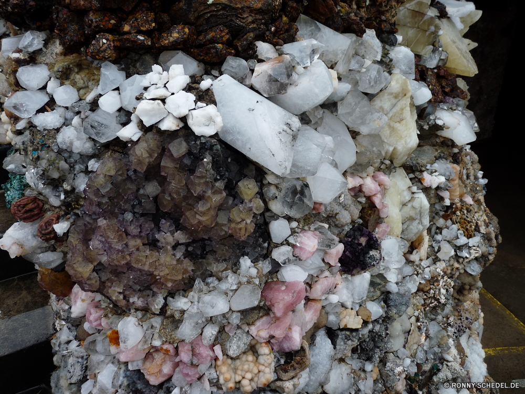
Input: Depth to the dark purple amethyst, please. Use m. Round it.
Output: about 0.89 m
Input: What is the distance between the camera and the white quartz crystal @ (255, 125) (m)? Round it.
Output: about 0.71 m
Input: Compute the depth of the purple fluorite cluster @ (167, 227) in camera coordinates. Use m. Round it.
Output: about 0.75 m
